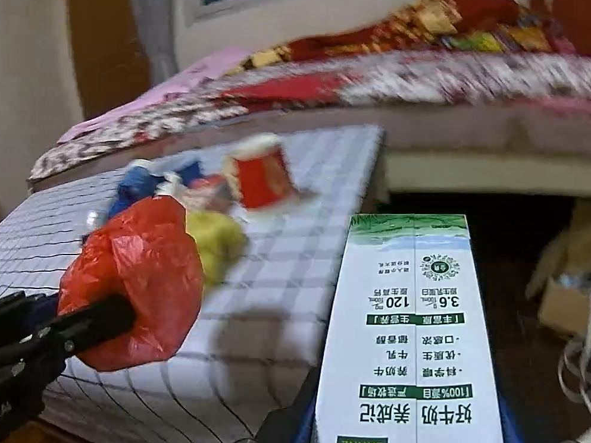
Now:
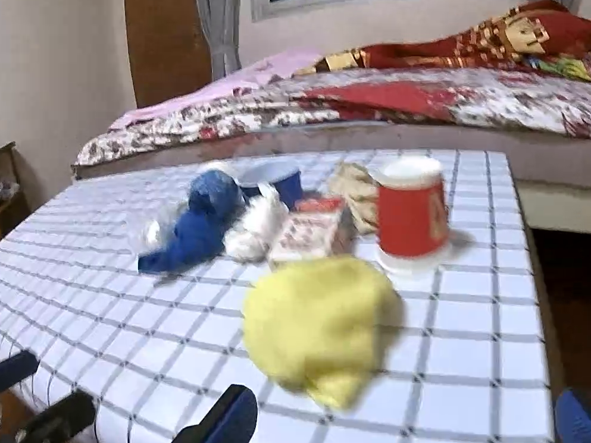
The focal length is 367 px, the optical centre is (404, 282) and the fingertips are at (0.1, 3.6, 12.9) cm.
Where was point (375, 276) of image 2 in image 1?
[226, 222]
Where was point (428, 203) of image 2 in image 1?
[266, 167]
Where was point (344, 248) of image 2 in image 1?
[221, 211]
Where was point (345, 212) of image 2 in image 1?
[225, 185]
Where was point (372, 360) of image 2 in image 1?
[213, 276]
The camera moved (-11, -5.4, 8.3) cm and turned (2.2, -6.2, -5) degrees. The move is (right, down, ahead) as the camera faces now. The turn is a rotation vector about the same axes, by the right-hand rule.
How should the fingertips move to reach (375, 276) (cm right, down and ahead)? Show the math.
Same point in image 1: (226, 222)
Lens distortion: too large to triangulate
Depth ≈ 23.8 cm
Right of the camera = (x - centre x) * depth / focal length = (375 - 404) * 23.8 / 367 = -1.9 cm
Down from the camera = (y - centre y) * depth / focal length = (276 - 282) * 23.8 / 367 = -0.4 cm
From the fingertips = (right, down, depth) - fingertips = (-1.9, -0.4, 23.8) - (0.1, 3.6, 12.9) = (-2.0, -4.0, 10.9) cm
Between the fingers? no
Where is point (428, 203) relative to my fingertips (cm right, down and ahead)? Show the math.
Same point in image 1: (266, 167)
Lens distortion: too large to triangulate
Depth ≈ 27.3 cm
Right of the camera = (x - centre x) * depth / focal length = (428 - 404) * 27.3 / 367 = 1.8 cm
Down from the camera = (y - centre y) * depth / focal length = (203 - 282) * 27.3 / 367 = -5.9 cm
From the fingertips = (right, down, depth) - fingertips = (1.8, -5.9, 27.3) - (0.1, 3.6, 12.9) = (1.7, -9.5, 14.4) cm
Between the fingers? no
